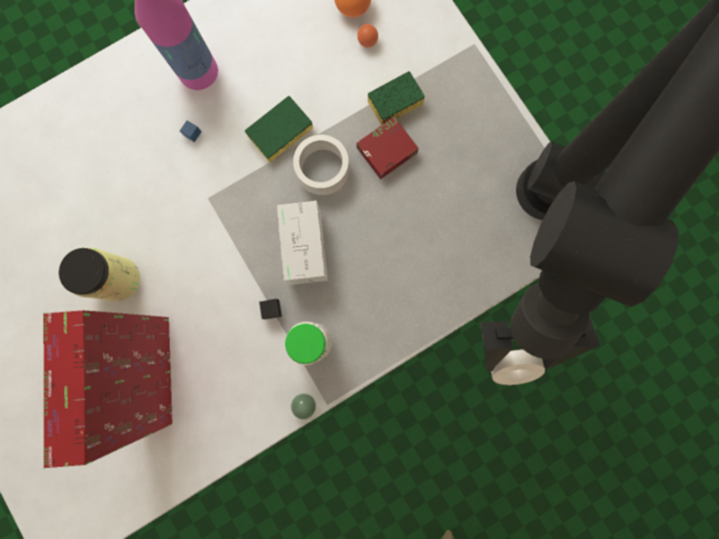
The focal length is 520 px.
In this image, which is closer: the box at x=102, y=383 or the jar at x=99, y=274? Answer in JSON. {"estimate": "box"}
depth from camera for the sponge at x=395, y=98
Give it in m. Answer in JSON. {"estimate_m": 0.938}
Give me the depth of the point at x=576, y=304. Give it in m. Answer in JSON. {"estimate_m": 0.493}
